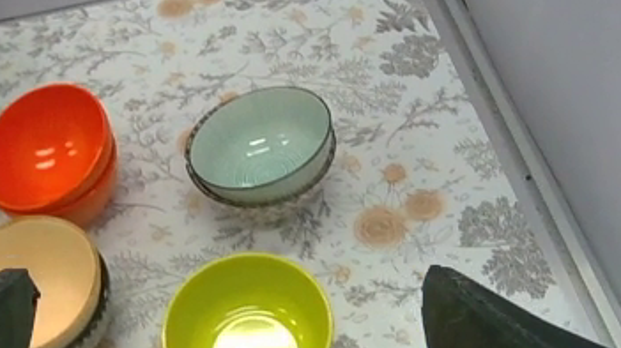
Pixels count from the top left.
- In which direction and by how much should the end effector translate sideways to align with the beige bowl at x=48, y=248 in cm?
- Left 13 cm.
- Gripper needs to go left or right to reach the yellow bowl at x=250, y=324?
- Right.
- If the hand keeps moving straight where it points, how far until the fingertips are level with the yellow bowl at x=250, y=324 in cm?
- 17 cm.
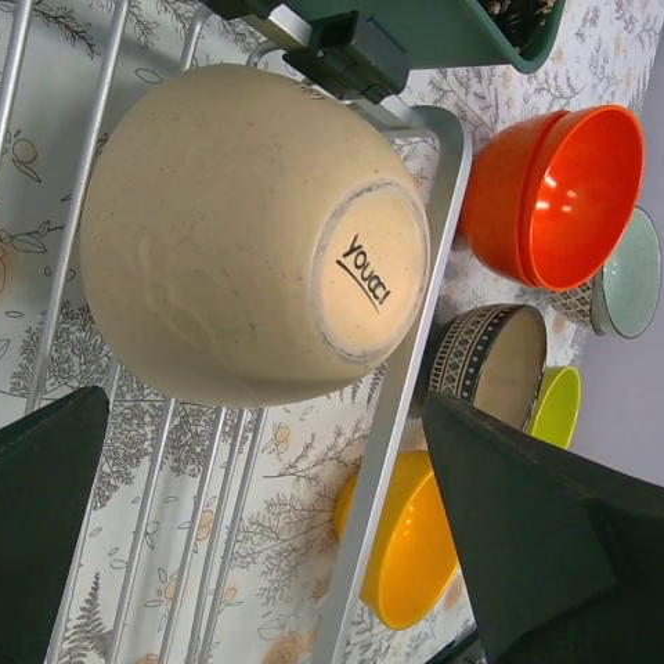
- In which direction and by how much should the end effector translate sideways to align with the red bowl at x=588, y=165 in cm?
- Right 21 cm.
- Gripper needs to go left or right to reach the yellow bowl at x=412, y=563?
- Right.
- If the hand keeps moving straight where it points, how far until the fingertips are level with the red bowl at x=588, y=165 in cm?
- 23 cm.
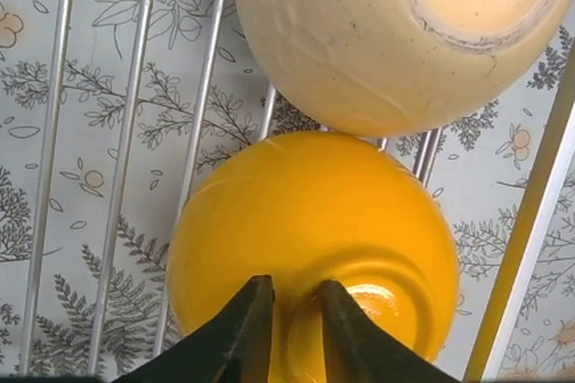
- Gripper needs to go left or right to reach the beige bowl at x=391, y=17?
- Right.
- If the hand keeps moving straight where it points, how far until the fingertips are level with the beige bowl at x=391, y=17 in cm?
- 4 cm.
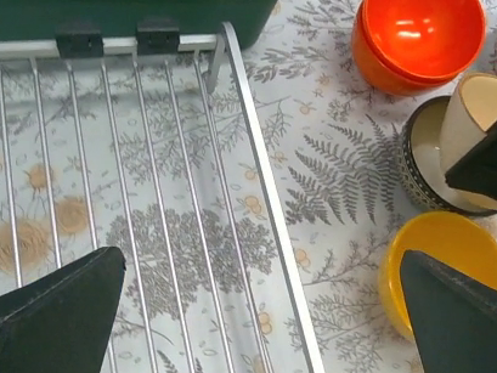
- Gripper needs to go left or right to reach the yellow bowl at x=451, y=238?
- Right.
- If the hand keeps moving straight where it points, how far until the fingertips are level with the brown bowl at x=427, y=190 in cm?
- 17 cm.
